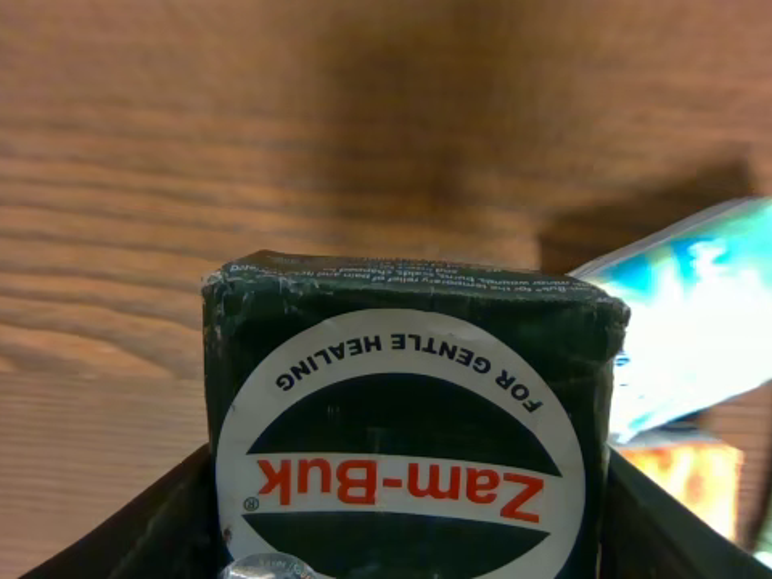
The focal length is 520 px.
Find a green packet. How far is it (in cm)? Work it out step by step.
Pixel: (410, 375)
Edge pixels: (208, 410), (604, 431)
Size in the image = sqrt((604 - 208)**2 + (431 - 410)**2) = 397 px
True size ~ 6.0 cm
Depth = focal length * true size / size in the image = 520 * 6.0 / 397 = 7.9 cm
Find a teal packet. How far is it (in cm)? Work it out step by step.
Pixel: (718, 282)
Edge pixels: (667, 230), (734, 394)
Size in the image = sqrt((734 - 667)**2 + (394 - 230)**2) = 177 px
True size ~ 5.5 cm
Depth = focal length * true size / size in the image = 520 * 5.5 / 177 = 16.2 cm
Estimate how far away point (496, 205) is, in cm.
18.2
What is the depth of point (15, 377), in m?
0.197
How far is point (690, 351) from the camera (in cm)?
15.7
